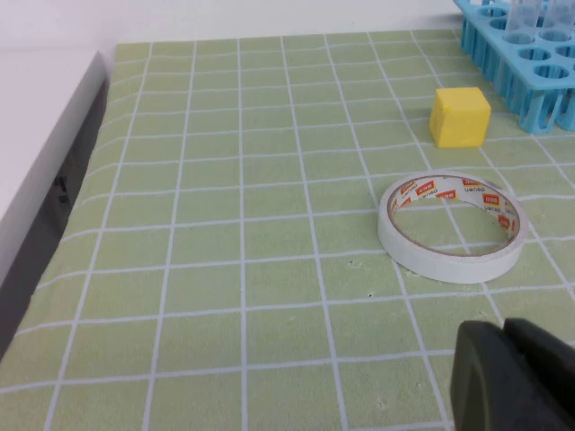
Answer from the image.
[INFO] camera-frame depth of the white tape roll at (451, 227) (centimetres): 38.1
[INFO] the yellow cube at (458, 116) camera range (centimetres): 44.0
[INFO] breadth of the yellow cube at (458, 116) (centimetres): 4.9
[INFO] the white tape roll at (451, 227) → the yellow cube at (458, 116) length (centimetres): 10.9
